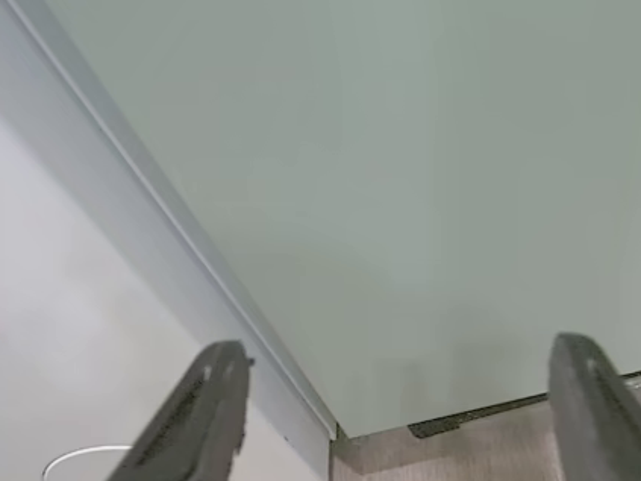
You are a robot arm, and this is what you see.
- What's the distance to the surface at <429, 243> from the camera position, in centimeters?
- Approx. 33.3 cm
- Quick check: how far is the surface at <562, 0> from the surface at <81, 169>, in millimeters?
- Approx. 196 mm
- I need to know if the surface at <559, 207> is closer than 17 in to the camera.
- Yes
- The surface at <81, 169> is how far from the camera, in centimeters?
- Approx. 30.7 cm
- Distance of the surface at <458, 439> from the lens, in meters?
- Approx. 0.524 m
